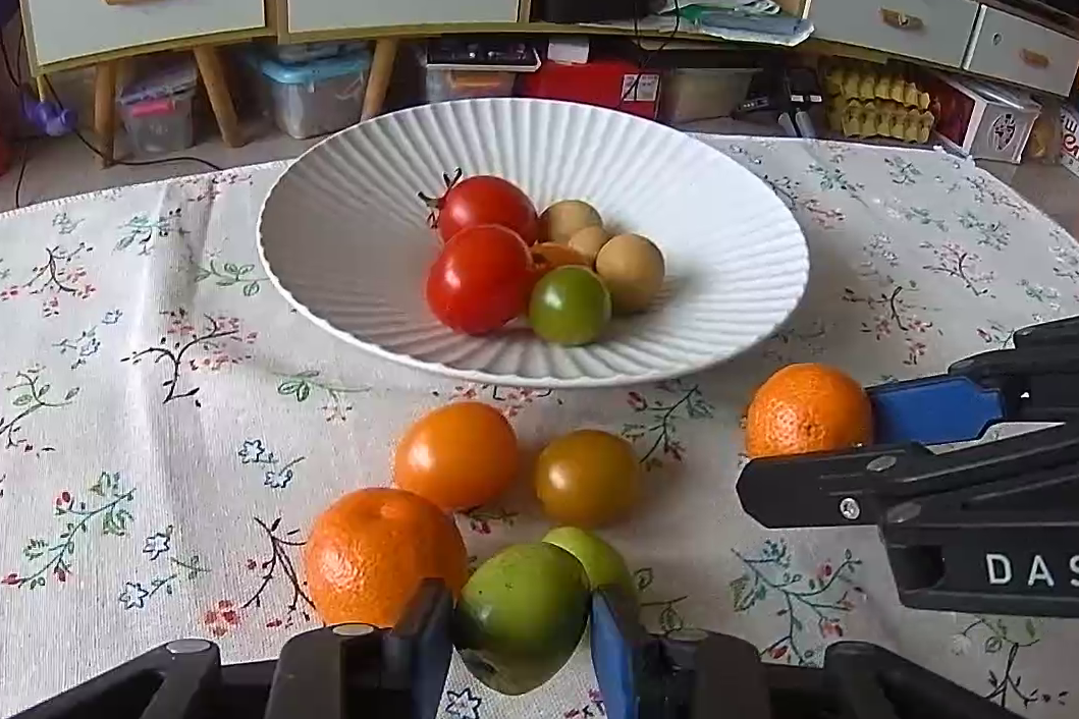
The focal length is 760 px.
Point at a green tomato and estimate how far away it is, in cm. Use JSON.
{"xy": [569, 306], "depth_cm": 24.5}
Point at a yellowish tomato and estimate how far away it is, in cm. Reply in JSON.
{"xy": [586, 477], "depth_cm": 21.8}
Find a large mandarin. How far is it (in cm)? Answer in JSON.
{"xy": [380, 555], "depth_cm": 17.6}
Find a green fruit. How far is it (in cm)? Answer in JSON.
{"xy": [523, 616], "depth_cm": 14.2}
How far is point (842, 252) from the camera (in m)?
0.380
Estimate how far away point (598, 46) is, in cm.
119.7
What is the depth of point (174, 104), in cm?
104.7
